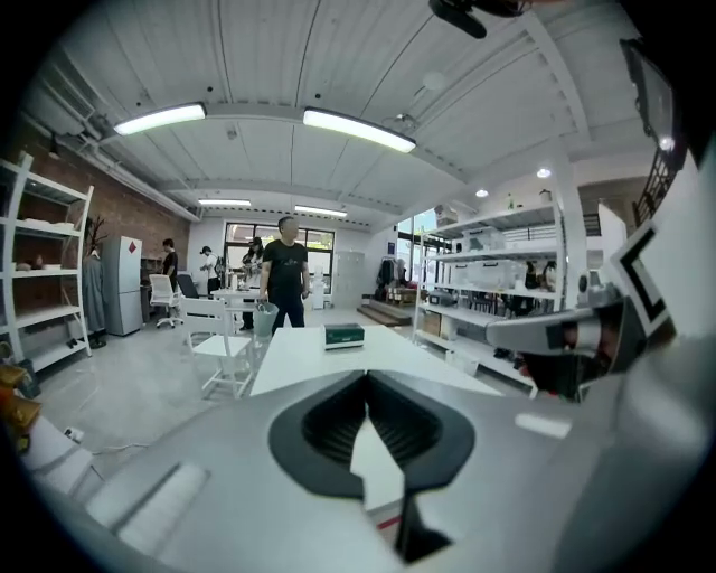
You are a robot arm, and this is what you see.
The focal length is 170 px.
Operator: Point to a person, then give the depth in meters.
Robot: column 285, row 274, 1.59m
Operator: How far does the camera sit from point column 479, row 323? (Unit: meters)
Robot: 1.64m
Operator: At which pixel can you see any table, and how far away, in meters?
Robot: column 293, row 356, 0.52m
